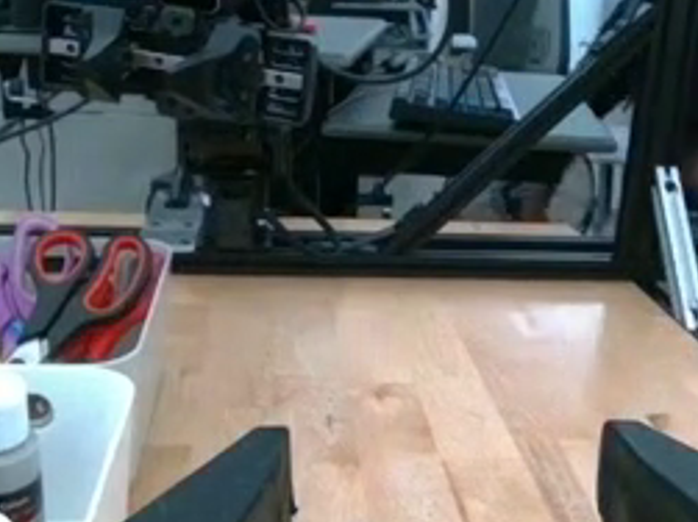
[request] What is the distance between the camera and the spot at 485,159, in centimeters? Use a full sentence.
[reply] The estimated depth of the spot at 485,159 from the camera is 76.1 cm.
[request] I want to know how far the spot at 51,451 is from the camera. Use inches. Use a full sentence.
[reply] Looking through the camera, the spot at 51,451 is about 16.5 in away.
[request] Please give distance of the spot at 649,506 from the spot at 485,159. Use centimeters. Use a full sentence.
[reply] A straight line from the spot at 649,506 to the spot at 485,159 would be 68.6 cm long.
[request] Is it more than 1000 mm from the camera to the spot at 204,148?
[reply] no
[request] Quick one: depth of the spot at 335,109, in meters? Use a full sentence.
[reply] The camera sees the spot at 335,109 at a depth of 1.153 m.
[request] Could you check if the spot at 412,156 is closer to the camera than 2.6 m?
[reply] yes
